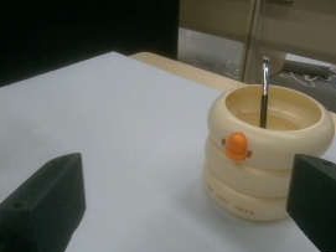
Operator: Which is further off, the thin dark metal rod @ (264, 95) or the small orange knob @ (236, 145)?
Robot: The thin dark metal rod.
